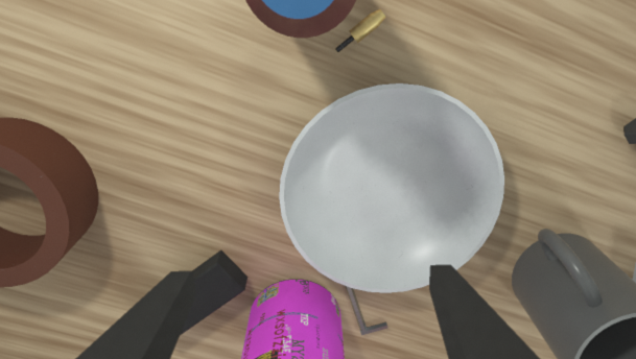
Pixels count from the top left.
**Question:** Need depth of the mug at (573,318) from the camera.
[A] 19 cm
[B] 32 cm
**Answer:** [B]

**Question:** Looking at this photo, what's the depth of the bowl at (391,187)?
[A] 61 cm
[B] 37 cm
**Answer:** [B]

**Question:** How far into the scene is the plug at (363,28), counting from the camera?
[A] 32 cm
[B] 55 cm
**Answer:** [A]

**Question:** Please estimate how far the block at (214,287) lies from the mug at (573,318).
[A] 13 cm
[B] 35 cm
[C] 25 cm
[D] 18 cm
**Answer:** [C]

